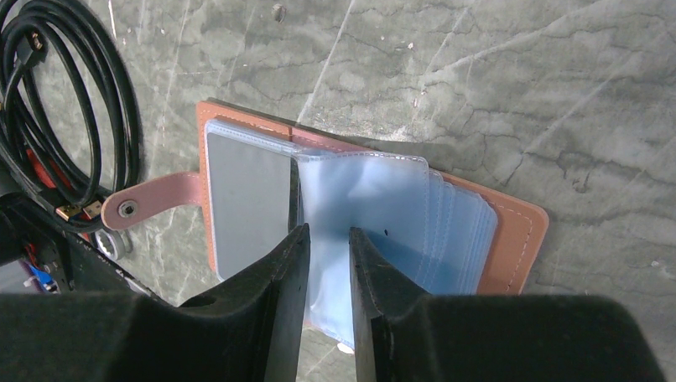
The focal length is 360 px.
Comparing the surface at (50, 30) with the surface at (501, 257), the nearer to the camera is the surface at (501, 257).
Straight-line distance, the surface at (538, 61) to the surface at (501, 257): 2.5 inches.
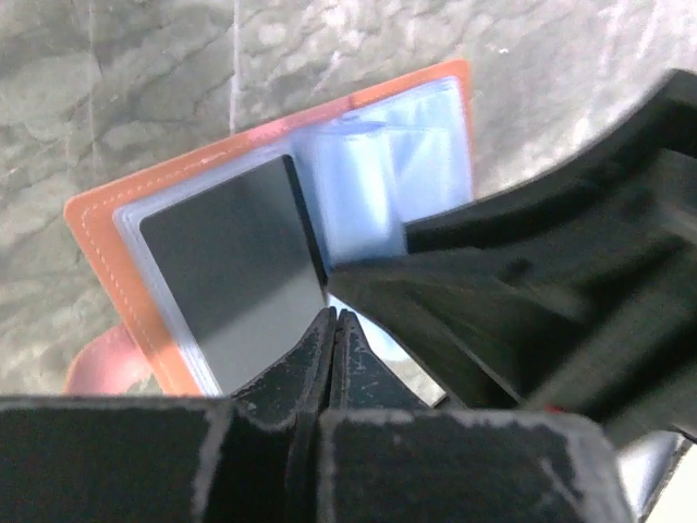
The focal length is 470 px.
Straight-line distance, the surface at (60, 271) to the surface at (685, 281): 6.1 inches.
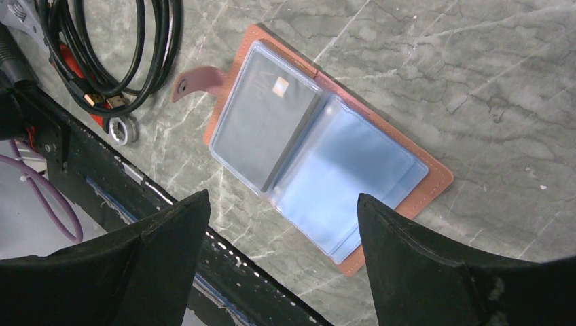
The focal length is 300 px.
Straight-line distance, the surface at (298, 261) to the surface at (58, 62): 11.5 inches.
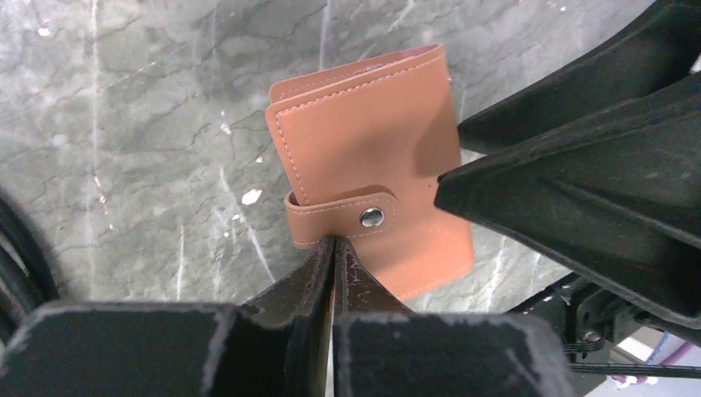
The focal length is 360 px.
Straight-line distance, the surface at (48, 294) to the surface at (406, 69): 5.8 inches.
